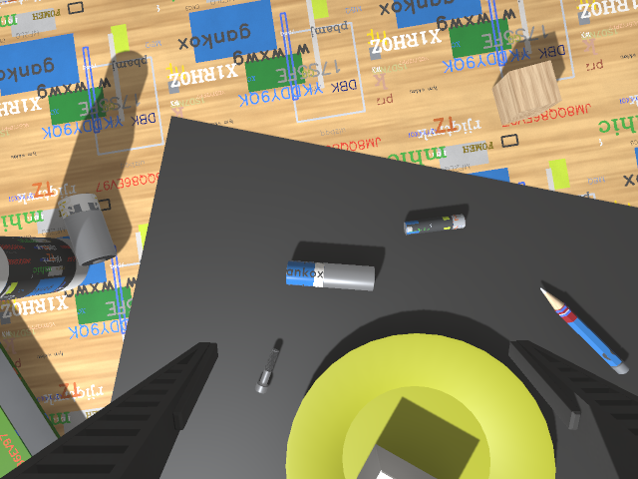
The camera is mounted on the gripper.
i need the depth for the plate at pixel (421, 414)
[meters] 0.287 meters
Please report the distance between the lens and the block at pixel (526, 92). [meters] 0.264 meters
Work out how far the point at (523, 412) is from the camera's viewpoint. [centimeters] 27.6 centimeters
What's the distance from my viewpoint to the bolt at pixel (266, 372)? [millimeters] 289 millimeters
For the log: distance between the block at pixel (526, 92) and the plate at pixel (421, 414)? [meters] 0.245 meters
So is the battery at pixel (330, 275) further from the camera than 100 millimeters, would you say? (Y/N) Y
